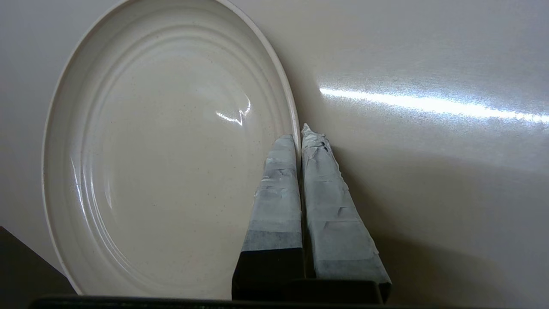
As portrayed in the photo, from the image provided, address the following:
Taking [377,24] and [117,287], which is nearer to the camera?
[377,24]

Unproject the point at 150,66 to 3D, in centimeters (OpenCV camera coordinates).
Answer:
(-9.3, -6.6, 20.1)

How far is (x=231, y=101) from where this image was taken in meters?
0.180

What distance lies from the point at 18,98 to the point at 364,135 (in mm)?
329

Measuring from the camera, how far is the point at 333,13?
13.8 cm

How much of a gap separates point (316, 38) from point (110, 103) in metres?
0.173

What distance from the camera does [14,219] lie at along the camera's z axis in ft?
0.928

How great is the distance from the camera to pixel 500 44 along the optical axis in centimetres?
11.3

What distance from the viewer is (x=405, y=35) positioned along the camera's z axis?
0.416 ft

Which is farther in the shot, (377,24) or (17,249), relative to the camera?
(17,249)

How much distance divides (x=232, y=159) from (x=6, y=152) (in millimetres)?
275

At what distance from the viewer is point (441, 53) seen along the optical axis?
4.81 inches

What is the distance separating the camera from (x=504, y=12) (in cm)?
11.2

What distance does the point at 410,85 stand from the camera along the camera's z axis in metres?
0.128

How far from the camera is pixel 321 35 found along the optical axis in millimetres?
143

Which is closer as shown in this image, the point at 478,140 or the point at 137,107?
the point at 478,140

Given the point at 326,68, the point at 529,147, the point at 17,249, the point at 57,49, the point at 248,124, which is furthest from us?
the point at 17,249

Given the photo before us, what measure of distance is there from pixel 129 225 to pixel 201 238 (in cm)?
6.8

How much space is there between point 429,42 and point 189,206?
0.175 m

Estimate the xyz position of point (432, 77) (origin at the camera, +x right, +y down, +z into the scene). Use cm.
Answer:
(7.1, -3.5, 12.4)

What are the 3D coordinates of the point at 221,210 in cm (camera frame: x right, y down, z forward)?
(-3.8, 3.8, 18.8)

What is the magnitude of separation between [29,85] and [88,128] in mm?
94

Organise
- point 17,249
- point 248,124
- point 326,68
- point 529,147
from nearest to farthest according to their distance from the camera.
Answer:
point 529,147
point 326,68
point 248,124
point 17,249
